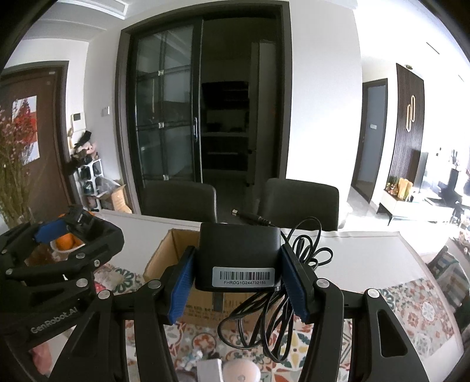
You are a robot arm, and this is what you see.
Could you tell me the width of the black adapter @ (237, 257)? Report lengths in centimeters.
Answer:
Approx. 5.2 cm
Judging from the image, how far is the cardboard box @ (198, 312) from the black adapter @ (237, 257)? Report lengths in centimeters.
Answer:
Approx. 25.4 cm
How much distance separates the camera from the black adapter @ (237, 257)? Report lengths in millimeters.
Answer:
Approx. 101 mm
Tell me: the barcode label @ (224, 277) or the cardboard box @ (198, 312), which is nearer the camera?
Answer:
The barcode label
